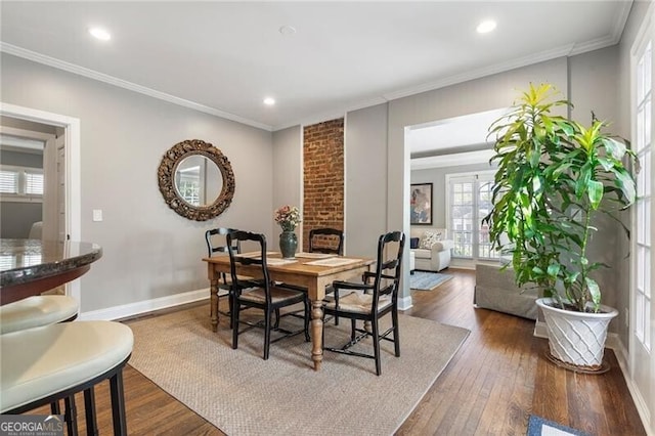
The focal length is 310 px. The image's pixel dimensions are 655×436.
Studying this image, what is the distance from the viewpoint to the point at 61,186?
3.29 metres

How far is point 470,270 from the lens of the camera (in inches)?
267

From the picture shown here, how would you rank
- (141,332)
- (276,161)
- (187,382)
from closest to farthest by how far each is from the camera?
(187,382)
(141,332)
(276,161)

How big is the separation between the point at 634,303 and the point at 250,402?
8.36 ft

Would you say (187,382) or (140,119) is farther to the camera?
(140,119)

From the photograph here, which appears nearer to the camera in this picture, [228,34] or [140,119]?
[228,34]

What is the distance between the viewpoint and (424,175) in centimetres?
776

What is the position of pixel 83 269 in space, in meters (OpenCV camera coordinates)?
(-0.76, 0.16, 0.98)

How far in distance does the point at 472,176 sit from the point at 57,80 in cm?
717

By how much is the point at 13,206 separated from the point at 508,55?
7842 millimetres

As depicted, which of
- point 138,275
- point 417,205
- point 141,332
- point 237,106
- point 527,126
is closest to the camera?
point 527,126

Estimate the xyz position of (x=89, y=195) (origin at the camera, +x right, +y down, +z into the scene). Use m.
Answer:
(-2.48, -0.23, 3.25)

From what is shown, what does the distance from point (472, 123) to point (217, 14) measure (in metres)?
3.99

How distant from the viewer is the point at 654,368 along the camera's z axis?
1501 millimetres

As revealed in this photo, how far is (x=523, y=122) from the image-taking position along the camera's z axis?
2430mm

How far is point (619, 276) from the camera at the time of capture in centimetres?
248

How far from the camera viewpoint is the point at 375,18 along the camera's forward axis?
2.41 metres

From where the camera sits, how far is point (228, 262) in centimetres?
277

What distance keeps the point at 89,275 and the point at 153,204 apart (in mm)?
996

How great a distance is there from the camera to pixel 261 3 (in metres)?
2.23

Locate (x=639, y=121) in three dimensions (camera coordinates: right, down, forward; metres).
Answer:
(2.09, -0.65, 2.10)

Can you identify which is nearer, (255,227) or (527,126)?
(527,126)

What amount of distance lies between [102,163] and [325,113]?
111 inches
